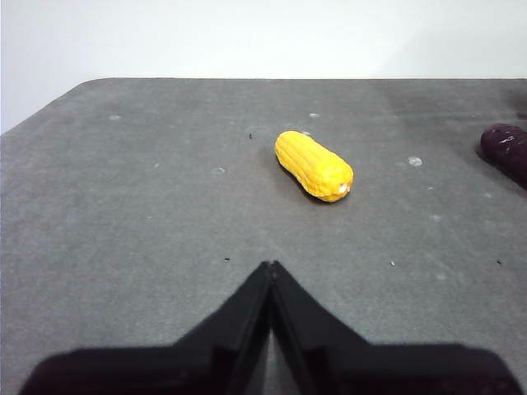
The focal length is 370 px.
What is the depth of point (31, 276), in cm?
29.2
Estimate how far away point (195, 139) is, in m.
0.50
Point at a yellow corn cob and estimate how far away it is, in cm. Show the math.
Location: (313, 166)
Edge pixels: (300, 184), (324, 147)
Size in pixels = √((324 − 300)² + (184 − 147)²) = 44 px
Physical size ≈ 4.8 cm
Depth = focal length × physical size / size in pixels = 370 × 4.8 / 44 = 40.4 cm
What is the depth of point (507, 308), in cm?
26.4
